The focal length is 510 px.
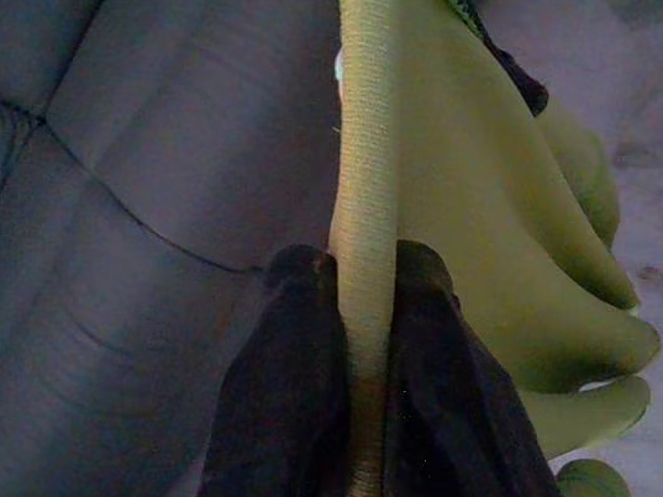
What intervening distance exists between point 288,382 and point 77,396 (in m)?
0.651

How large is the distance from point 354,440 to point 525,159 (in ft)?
0.337

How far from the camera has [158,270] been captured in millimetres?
593

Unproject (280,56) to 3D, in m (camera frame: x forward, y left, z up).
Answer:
(0.561, 0.057, 0.219)

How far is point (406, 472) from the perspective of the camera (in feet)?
0.205

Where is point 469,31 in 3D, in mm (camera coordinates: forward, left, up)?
(121, -34, 53)

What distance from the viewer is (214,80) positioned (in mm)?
574

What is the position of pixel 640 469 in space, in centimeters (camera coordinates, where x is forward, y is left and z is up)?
(63.1, -38.3, -27.4)

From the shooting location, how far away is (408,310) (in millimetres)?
70

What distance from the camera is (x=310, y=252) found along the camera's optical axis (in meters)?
0.081

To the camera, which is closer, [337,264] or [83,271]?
[337,264]

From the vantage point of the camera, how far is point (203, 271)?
0.623 metres

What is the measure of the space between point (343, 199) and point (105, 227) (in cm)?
60.2

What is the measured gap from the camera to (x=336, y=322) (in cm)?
6.8

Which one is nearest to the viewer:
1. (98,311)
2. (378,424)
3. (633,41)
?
(378,424)

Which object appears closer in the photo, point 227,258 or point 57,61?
point 227,258

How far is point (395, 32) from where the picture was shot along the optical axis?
7.6 centimetres

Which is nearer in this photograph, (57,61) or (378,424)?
(378,424)

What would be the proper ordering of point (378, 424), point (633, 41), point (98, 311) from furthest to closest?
point (633, 41) → point (98, 311) → point (378, 424)

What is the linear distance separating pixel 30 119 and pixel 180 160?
0.480 m

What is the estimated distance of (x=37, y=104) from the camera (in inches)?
33.90

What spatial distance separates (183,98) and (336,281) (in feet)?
1.899

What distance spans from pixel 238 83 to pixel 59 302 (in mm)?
355
